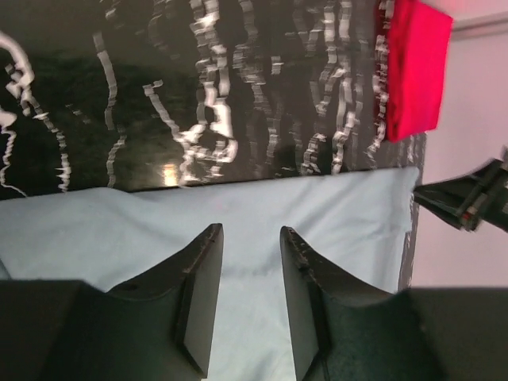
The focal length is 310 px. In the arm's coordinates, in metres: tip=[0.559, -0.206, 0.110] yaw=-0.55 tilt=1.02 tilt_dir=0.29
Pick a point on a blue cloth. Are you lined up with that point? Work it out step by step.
Blue cloth: pixel (262, 230)
Going straight down, the gripper lands at: (147, 202)
Error right in the picture ~ 0.120 m
Error up in the picture ~ -0.046 m
Picture right, in the arm's axes = (cos(yaw), sin(yaw)) = (cos(-0.55), sin(-0.55)) = (0.853, -0.523)
Picture up, in the arm's axes = (-sin(yaw), cos(yaw)) = (0.523, 0.853)
Move = error right * picture right + error up * picture up = 0.120 * (0.853, -0.523) + (-0.046) * (0.523, 0.853) = (0.078, -0.102) m
New position = tip + move = (0.559, -0.206) + (0.078, -0.102) = (0.637, -0.308) m
Distance to move = sqrt(0.078**2 + (-0.102)**2) = 0.128 m
Lined up (within 0.02 m)? 0.128 >= 0.02, so no
